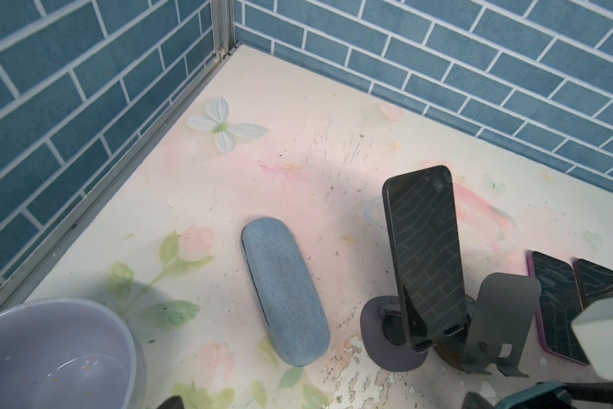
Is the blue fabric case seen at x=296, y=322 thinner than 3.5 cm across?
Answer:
No.
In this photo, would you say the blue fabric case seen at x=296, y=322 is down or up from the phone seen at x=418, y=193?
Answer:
Down.
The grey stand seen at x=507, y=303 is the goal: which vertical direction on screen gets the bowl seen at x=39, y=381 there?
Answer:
Up.
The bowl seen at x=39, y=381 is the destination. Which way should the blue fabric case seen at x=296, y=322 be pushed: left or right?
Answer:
Left.
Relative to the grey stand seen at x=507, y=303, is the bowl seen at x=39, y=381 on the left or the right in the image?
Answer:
Left.
